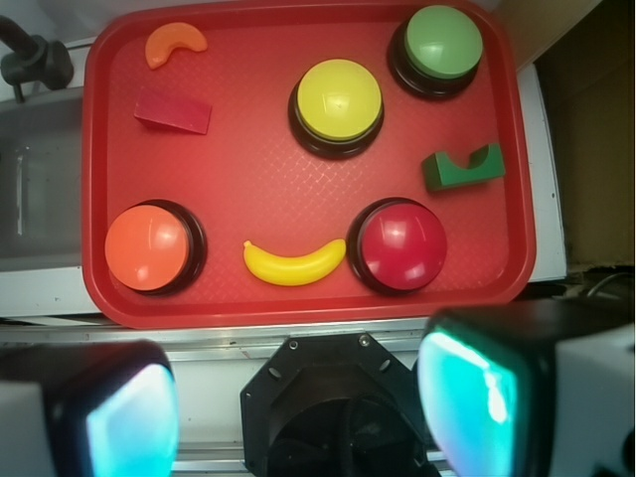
**If the picture were rotated 90 degrees to the left, would the red button @ 401,244 sit above or below the red wedge block @ 174,113?
[A] below
[B] above**
[B] above

**To move the red wedge block @ 174,113 closer to the middle of the picture, which way would it have to go, left or right?
[A] right
[B] left**
[A] right

